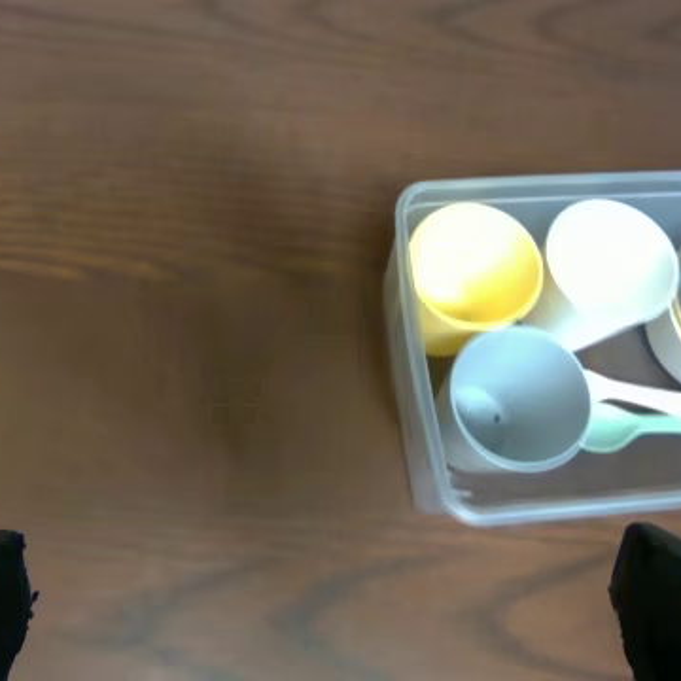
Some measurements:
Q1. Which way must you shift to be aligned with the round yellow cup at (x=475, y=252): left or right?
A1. Right

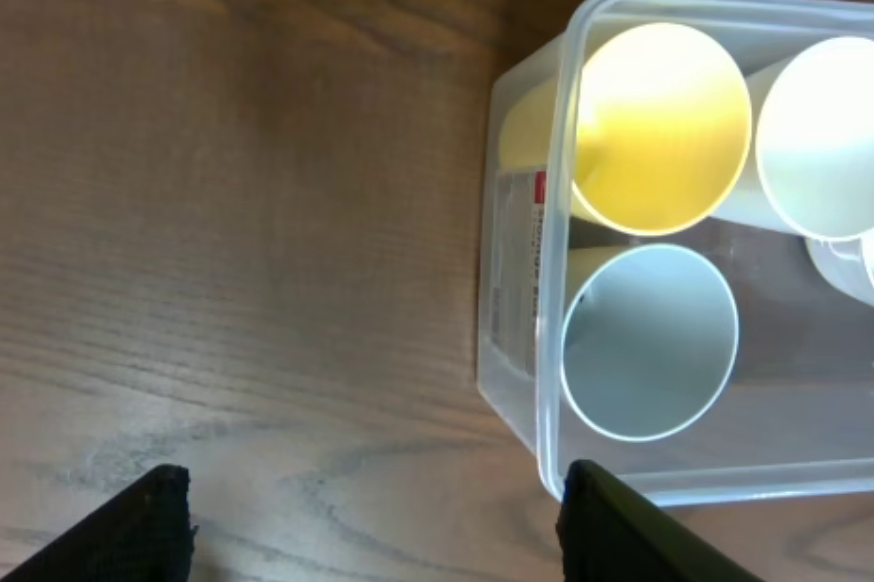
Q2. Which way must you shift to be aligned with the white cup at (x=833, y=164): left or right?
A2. Right

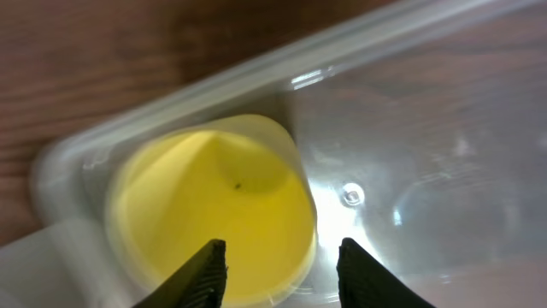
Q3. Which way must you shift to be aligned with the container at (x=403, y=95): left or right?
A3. Right

